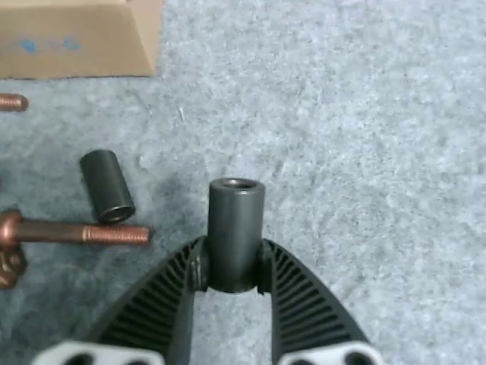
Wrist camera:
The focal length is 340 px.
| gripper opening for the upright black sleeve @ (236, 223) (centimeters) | 1.9 |
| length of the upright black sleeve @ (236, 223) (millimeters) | 40 |
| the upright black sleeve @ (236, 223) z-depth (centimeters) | 11.3 |
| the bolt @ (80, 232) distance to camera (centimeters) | 16.4 |
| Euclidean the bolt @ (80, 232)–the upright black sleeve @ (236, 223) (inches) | 3.6 |
